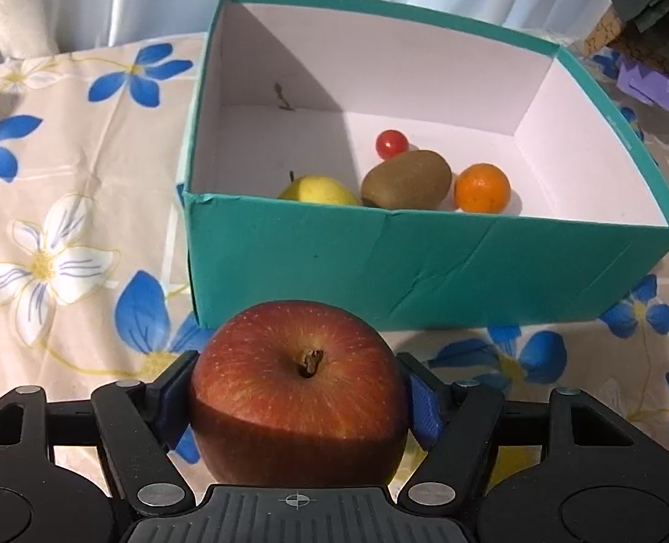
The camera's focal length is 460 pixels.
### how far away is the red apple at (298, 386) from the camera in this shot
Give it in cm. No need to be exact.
Roughly 10 centimeters.

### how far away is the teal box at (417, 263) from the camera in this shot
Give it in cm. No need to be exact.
Roughly 21 centimeters.

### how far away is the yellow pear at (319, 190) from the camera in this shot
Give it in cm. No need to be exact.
Roughly 24 centimeters.

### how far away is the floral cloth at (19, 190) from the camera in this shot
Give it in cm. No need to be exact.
Roughly 27 centimeters.

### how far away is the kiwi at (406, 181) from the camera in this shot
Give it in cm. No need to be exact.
Roughly 29 centimeters.

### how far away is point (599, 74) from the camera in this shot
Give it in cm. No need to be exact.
Roughly 57 centimeters.

